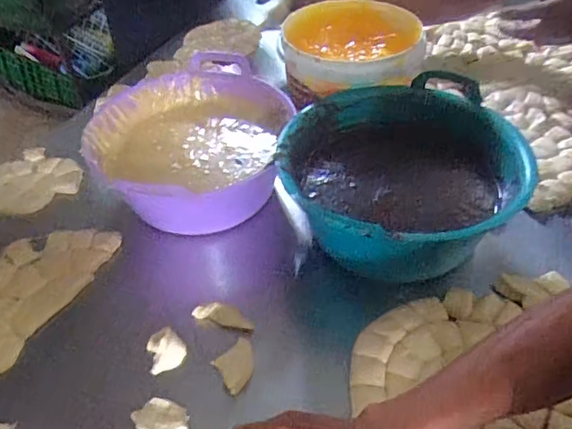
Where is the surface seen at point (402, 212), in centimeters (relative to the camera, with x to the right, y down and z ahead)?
(14.9, -0.3, 64.9)

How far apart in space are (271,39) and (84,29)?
1750 millimetres

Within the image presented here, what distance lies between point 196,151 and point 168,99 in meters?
0.137

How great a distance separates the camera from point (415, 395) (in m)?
0.419

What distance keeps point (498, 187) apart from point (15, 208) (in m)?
0.683

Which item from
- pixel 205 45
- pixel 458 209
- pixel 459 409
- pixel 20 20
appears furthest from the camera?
pixel 20 20

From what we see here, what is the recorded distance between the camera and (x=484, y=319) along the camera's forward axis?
58.1 centimetres

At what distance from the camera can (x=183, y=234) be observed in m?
0.703

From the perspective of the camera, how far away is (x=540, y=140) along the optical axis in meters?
0.830

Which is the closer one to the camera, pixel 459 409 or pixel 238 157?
pixel 459 409

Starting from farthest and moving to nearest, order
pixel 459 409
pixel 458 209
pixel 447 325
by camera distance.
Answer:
pixel 458 209 > pixel 447 325 > pixel 459 409

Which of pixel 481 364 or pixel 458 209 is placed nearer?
pixel 481 364

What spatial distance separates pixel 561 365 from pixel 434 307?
7.97 inches

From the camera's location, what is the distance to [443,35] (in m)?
1.070

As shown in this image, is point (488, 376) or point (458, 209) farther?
point (458, 209)

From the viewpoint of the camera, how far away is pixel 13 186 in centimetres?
78.7

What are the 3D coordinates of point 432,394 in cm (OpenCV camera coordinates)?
(11.9, 14.7, 41.2)

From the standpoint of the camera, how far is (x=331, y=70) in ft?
2.398

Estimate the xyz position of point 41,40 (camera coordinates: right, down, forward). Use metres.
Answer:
(-1.140, -0.813, 2.372)

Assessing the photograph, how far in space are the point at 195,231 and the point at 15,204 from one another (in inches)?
11.53

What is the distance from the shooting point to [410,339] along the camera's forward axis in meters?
0.559

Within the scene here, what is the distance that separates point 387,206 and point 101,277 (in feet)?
1.333

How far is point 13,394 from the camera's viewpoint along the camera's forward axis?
0.672 m
